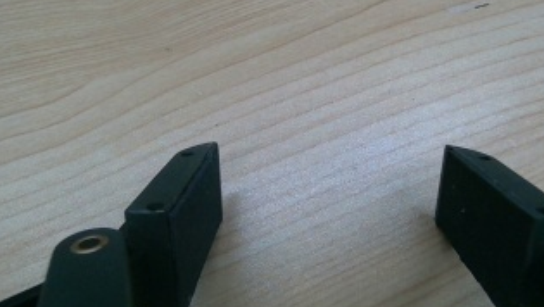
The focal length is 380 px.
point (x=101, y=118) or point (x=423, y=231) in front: point (x=423, y=231)
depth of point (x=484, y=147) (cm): 11.8
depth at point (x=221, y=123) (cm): 12.9
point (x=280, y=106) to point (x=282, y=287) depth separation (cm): 2.8
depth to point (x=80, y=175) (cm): 12.2
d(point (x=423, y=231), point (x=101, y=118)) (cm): 11.1
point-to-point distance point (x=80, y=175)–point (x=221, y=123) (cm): 4.7
